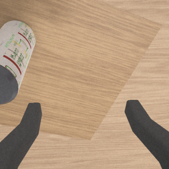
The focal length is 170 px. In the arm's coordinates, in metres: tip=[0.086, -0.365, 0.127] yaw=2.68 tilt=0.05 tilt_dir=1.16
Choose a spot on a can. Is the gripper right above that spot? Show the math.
Can: at (0, 65)
Spot straight below the gripper: (74, 31)
Error right in the image ~ -0.073 m
Error up in the image ~ 0.015 m, ignoring height (the point only appears below the landing spot because of the viewpoint)
Image right, in the arm's axes = (cos(yaw), sin(yaw)) = (cos(2.68), sin(2.68)) = (-0.895, 0.445)
Image up, in the arm's axes = (-sin(yaw), cos(yaw)) = (-0.445, -0.895)
Move = error right * image right + error up * image up = -0.073 * (-0.895, 0.445) + 0.015 * (-0.445, -0.895) = (0.059, -0.046) m
Goal = tip + move = (0.086, -0.365) + (0.059, -0.046) = (0.145, -0.411) m
Distance to move = sqrt(0.059**2 + (-0.046)**2) = 0.075 m
Lined up (within 0.02 m)? 0.075 >= 0.02, so no
